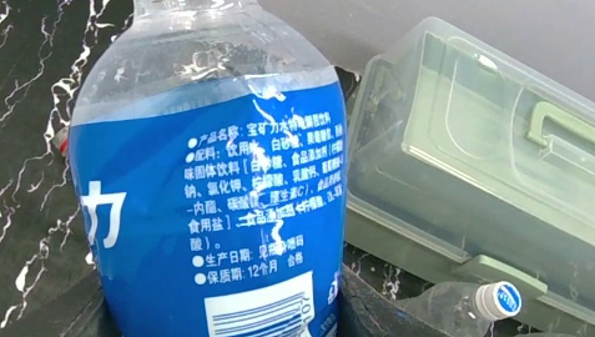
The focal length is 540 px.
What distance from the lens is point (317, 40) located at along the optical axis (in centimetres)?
77.7

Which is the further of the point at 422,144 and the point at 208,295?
the point at 422,144

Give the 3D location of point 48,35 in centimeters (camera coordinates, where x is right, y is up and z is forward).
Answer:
(-30.6, 16.3, 64.1)

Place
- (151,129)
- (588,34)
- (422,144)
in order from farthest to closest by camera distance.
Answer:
(588,34)
(422,144)
(151,129)

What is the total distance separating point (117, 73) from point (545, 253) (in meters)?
0.579

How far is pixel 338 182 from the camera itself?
0.348ft

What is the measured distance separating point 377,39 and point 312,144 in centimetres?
69.8

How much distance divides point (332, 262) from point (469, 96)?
502 millimetres

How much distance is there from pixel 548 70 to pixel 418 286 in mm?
343

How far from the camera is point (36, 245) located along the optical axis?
21.08 inches

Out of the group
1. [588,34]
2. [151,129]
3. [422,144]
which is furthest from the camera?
[588,34]

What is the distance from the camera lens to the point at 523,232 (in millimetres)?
569

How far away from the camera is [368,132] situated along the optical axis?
586 mm

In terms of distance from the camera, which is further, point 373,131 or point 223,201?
point 373,131

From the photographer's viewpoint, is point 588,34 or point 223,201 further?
point 588,34

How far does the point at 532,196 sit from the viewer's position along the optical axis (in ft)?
1.813

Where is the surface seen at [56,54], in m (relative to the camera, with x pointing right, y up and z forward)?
(-0.293, 0.139, 0.636)

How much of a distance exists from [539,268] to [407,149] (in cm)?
22.1

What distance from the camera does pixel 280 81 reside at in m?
0.095

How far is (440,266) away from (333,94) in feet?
1.870

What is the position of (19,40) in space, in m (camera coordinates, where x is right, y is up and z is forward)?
(-0.334, 0.154, 0.623)

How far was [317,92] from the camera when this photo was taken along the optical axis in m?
0.099

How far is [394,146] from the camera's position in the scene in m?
0.525
